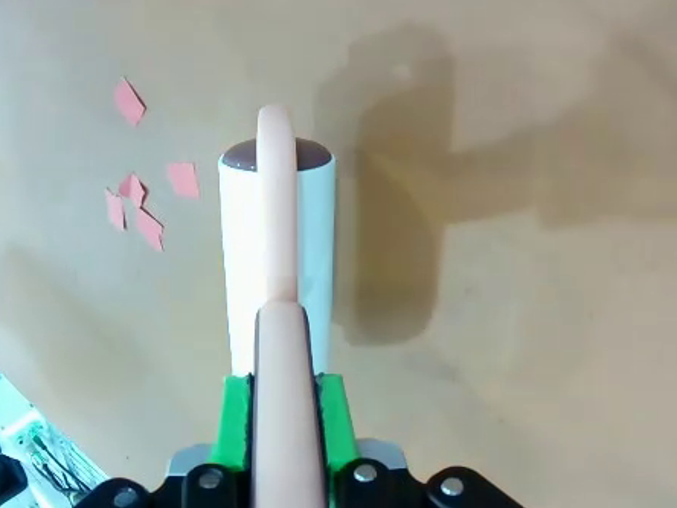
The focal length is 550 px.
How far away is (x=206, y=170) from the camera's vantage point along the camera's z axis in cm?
29.9

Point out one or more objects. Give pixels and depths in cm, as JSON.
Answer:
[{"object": "scraps", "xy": [137, 200], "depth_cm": 34.6}, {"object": "lint roller", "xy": [278, 238], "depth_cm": 17.1}]

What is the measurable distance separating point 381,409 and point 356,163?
0.130m

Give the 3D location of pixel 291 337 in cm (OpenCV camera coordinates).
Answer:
(-1.3, 2.4, 15.4)

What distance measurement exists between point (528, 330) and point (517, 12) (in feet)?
0.412

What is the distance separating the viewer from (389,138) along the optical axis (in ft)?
0.748

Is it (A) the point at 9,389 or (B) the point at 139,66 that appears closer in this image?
(B) the point at 139,66

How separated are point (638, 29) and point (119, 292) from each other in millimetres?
382

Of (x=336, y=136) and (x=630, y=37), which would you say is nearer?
(x=630, y=37)

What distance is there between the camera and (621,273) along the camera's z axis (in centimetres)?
19.0

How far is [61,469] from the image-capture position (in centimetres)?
95.6

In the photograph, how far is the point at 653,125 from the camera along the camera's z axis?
6.51 inches

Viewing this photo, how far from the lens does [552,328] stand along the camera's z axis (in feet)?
0.700

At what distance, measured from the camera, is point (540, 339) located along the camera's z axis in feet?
0.717

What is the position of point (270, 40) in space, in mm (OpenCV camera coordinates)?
(-30, -100, 242)

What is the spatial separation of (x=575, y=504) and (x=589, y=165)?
160 millimetres

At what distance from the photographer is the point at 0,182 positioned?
1.596ft

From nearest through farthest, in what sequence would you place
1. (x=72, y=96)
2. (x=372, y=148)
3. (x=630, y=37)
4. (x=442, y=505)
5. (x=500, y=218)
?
(x=442, y=505)
(x=630, y=37)
(x=500, y=218)
(x=372, y=148)
(x=72, y=96)
